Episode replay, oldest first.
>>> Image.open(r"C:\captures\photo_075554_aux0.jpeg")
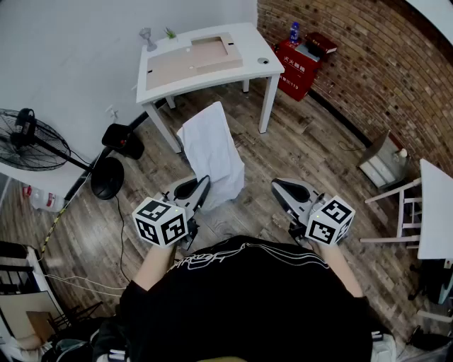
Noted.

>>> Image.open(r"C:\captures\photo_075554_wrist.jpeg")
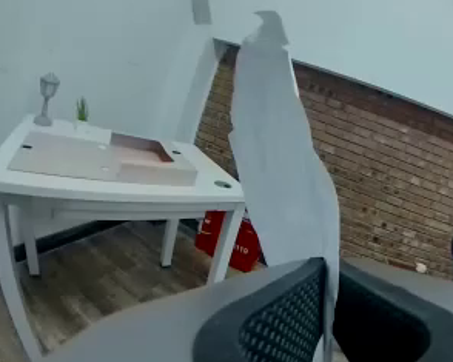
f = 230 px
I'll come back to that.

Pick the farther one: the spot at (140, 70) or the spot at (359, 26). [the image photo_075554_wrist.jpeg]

The spot at (140, 70).

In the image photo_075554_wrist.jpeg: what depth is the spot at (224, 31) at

4.6ft.

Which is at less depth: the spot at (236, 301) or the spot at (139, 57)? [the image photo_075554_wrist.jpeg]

The spot at (236, 301).

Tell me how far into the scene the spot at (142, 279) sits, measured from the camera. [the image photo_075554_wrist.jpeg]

4.4ft.

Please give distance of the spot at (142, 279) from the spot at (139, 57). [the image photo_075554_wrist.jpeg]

4.0ft.

